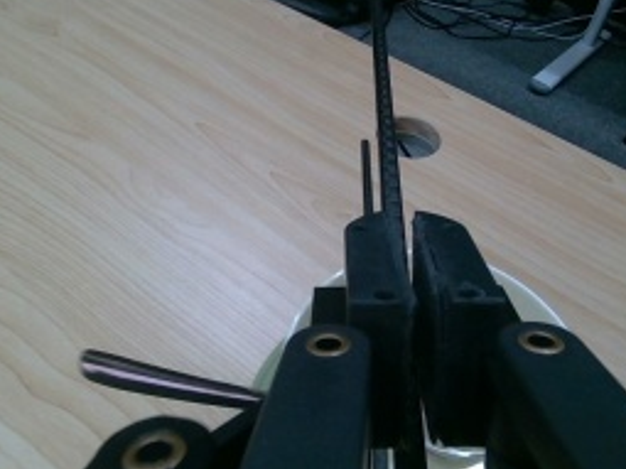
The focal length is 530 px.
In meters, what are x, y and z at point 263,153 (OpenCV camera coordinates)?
(-0.034, -0.058, 0.382)

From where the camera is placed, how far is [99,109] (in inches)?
15.91

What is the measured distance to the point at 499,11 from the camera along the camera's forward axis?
6.116ft

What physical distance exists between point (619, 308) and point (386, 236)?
277mm

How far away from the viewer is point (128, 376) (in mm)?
266

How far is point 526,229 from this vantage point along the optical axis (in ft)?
1.138

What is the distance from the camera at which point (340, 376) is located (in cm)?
6.5

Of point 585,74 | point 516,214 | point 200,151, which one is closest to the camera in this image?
point 516,214

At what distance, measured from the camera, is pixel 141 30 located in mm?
477

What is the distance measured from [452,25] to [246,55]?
1.556m

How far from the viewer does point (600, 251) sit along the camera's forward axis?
13.26 inches

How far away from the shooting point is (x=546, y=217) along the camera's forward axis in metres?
0.354

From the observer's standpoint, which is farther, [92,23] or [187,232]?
[92,23]

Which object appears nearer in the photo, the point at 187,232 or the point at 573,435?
the point at 573,435

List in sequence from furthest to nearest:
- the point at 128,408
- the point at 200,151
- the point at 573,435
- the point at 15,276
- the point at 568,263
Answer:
the point at 200,151
the point at 568,263
the point at 15,276
the point at 128,408
the point at 573,435

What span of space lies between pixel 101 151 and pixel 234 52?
6.06 inches

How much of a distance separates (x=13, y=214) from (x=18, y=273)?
4.6 centimetres

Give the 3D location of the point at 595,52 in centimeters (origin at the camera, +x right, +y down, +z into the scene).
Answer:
(97.1, -62.4, 173.7)

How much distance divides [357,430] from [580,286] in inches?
12.10

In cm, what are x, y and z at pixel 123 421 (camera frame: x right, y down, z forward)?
(-8.7, 8.7, 25.7)

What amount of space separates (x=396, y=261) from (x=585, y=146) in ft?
5.060

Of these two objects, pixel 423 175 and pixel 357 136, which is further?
pixel 357 136

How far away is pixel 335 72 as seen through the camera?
1.485 feet
